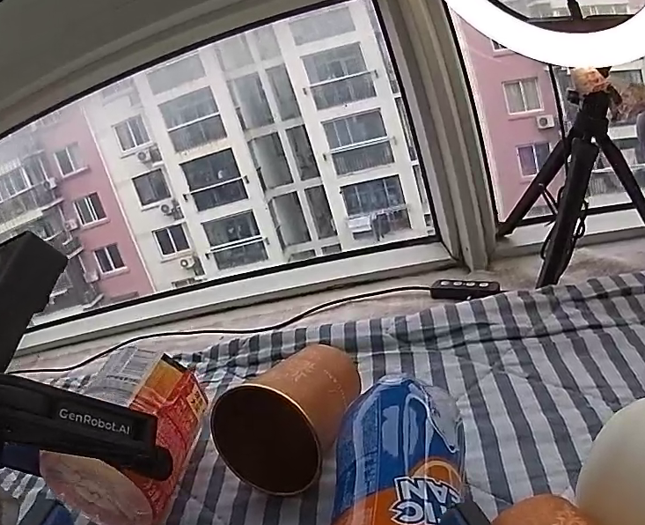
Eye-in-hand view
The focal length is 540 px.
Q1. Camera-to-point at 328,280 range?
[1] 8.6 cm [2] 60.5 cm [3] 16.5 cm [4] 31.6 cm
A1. 2

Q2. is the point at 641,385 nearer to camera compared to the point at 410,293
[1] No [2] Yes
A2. 2

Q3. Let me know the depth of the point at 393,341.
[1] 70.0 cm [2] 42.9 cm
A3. 2

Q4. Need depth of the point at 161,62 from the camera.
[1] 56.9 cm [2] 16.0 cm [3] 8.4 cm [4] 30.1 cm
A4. 1

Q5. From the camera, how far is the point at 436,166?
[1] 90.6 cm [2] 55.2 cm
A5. 2

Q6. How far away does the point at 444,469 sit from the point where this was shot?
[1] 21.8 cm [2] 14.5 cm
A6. 1

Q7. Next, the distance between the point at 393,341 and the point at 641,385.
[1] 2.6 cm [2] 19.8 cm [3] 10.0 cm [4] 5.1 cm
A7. 2

